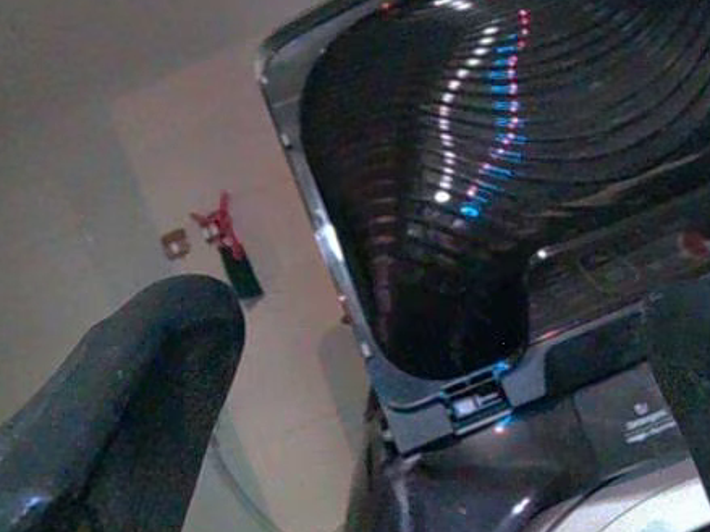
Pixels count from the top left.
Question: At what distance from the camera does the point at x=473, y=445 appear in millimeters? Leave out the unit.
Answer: 551

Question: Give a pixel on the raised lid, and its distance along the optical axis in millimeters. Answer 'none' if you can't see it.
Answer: x=566, y=159, 525 millimeters

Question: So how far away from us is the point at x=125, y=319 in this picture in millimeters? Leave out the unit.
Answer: 82

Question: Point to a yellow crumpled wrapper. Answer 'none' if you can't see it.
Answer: none

